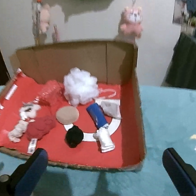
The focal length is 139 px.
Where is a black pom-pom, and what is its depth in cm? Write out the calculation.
Pixel: (74, 136)
Edge pixels: (66, 143), (81, 129)
Size in the image = sqrt((81 - 66)^2 + (143 - 129)^2) = 21 px
Real size: about 4.0 cm
Distance from the camera = focal length * real size / size in the image = 139 * 4.0 / 21 = 26.5 cm
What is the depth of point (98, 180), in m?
0.227
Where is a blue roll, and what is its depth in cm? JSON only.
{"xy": [96, 116], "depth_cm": 30.7}
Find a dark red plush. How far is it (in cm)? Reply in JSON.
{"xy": [41, 127], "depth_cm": 26.6}
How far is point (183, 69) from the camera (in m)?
0.933
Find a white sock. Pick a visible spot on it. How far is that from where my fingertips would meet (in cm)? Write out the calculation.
Where the fingertips would meet: at (106, 147), depth: about 12.9 cm
White sock: at (106, 140), depth: about 25.6 cm
Forward = object depth - fingertip depth = 25.6 - 12.9 = 12.7 cm
Right of the fingertips: about 0.1 cm
Down from the fingertips: about 2.2 cm
Distance = sqrt(forward^2 + right^2 + down^2) = sqrt(12.7^2 + 0.1^2 + 2.2^2) = 12.9 cm
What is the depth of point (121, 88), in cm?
39.5
